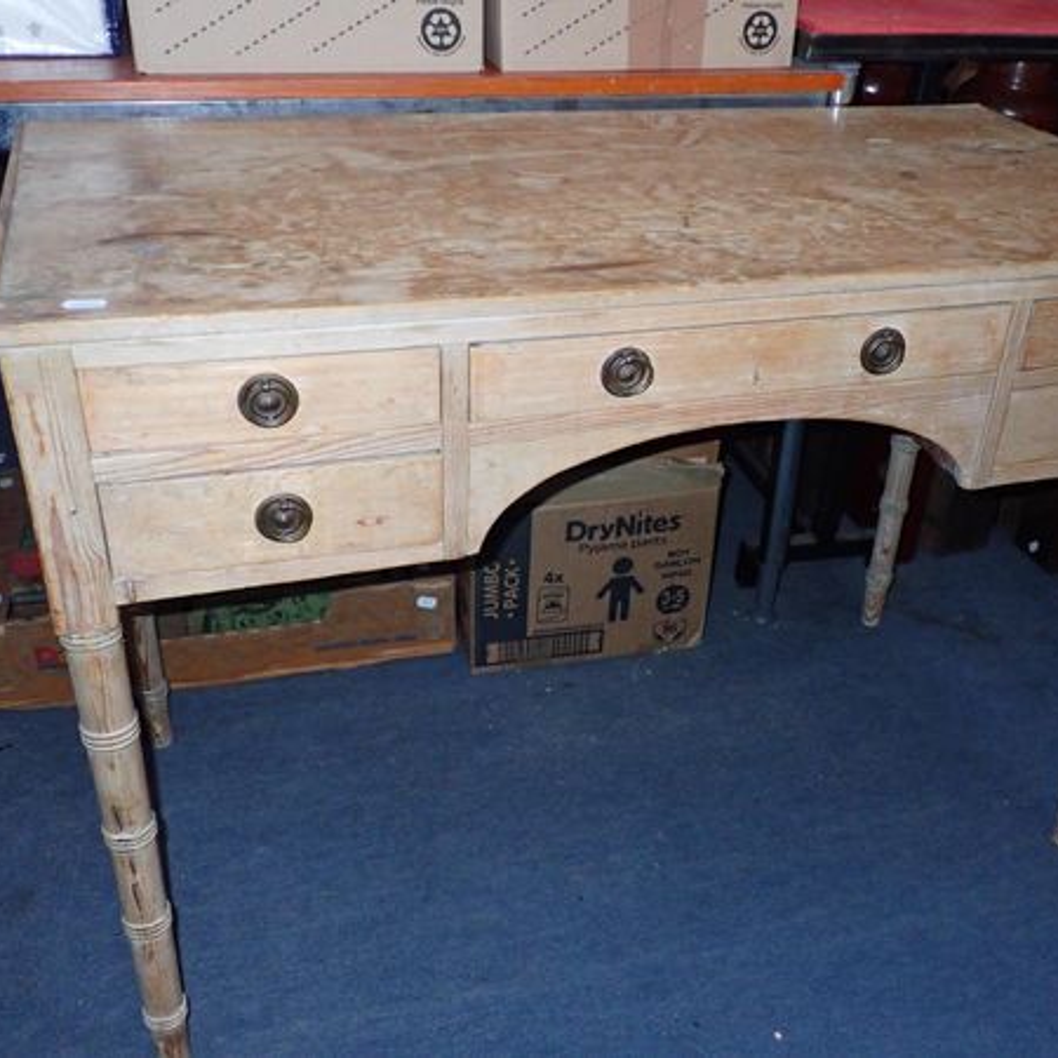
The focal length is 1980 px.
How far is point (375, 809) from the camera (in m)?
2.028
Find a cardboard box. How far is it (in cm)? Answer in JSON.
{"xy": [191, 628], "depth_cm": 215.6}
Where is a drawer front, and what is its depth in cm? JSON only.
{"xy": [730, 363], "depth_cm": 159.1}
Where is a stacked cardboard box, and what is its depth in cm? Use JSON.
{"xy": [600, 567], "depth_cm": 221.4}
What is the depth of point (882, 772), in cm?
214.5
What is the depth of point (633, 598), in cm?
225.1
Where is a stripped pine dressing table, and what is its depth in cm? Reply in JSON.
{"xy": [567, 351], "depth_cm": 153.5}
